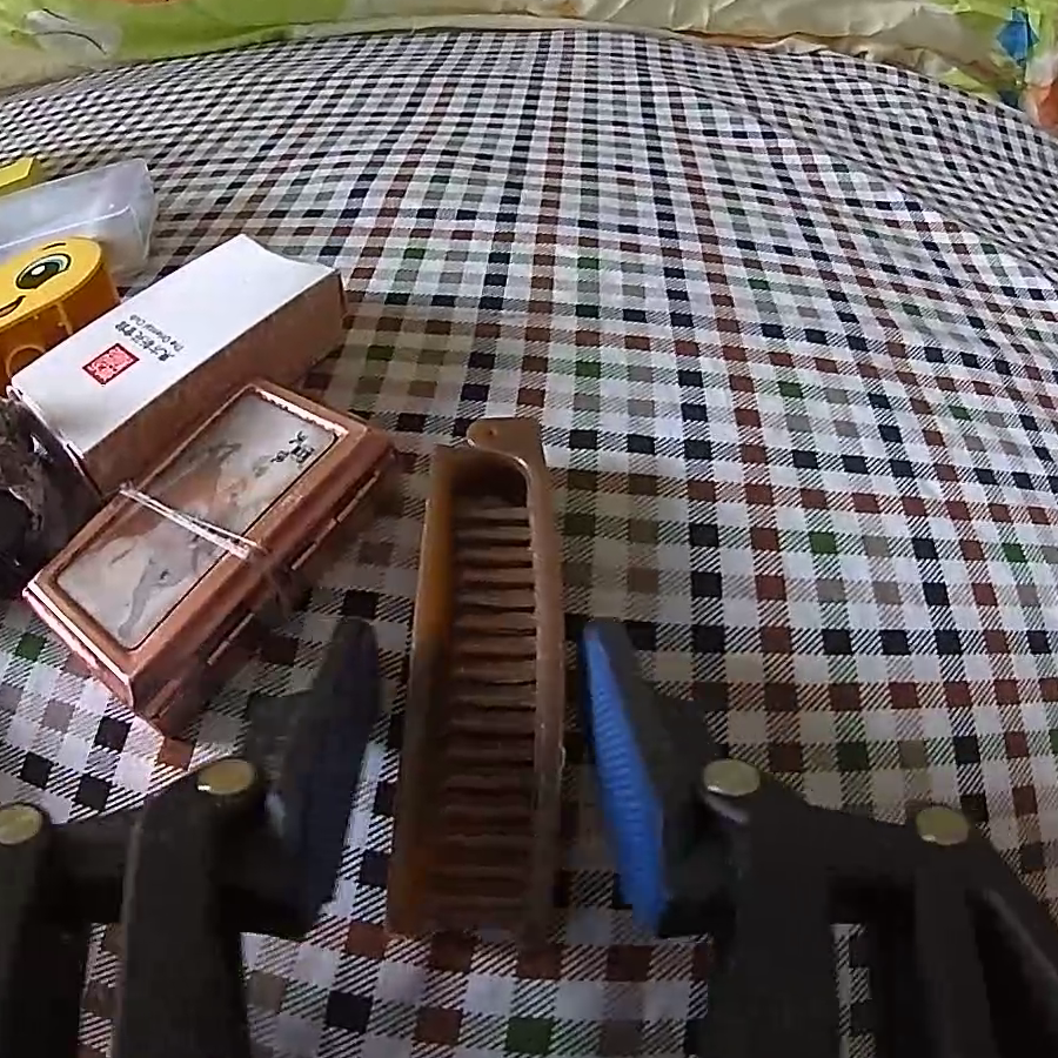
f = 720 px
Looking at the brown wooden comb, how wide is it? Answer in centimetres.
2.4cm
